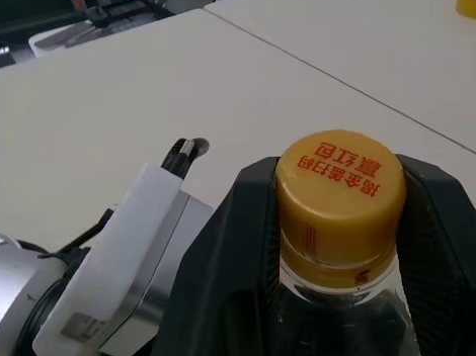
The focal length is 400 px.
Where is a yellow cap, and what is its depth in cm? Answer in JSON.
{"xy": [341, 181], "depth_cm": 8.1}
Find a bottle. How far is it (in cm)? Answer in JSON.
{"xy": [341, 322], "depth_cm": 9.5}
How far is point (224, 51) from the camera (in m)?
0.512
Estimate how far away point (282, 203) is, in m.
0.080
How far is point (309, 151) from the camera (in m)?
0.088
